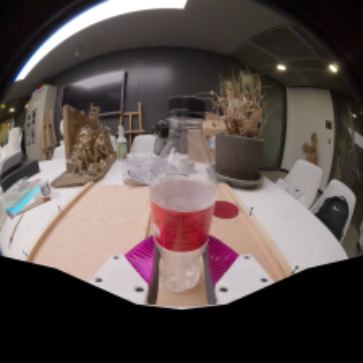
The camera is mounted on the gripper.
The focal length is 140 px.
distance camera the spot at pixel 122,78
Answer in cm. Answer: 184.4 cm from the camera.
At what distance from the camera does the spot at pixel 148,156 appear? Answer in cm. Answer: 90.8 cm.
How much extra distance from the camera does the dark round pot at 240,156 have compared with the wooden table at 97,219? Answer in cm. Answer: Looks like 19.3 cm.
